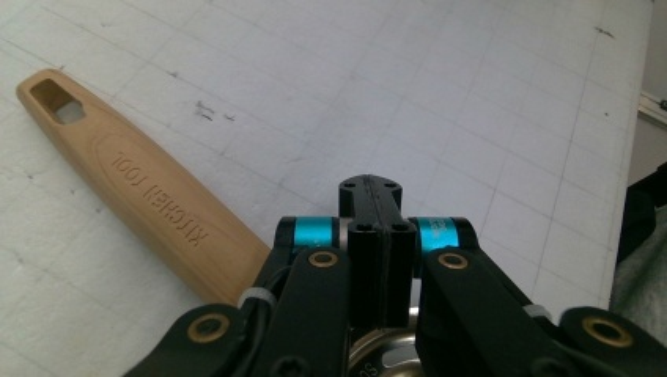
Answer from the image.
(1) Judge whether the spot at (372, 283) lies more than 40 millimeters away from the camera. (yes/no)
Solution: yes
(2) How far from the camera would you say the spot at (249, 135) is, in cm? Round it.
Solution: about 13 centimeters
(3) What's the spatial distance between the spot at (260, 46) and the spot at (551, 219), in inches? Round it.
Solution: about 5 inches
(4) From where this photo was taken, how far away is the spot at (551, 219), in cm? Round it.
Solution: about 13 centimeters
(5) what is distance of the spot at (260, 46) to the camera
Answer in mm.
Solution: about 143 millimeters
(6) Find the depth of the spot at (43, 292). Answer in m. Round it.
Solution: about 0.10 meters
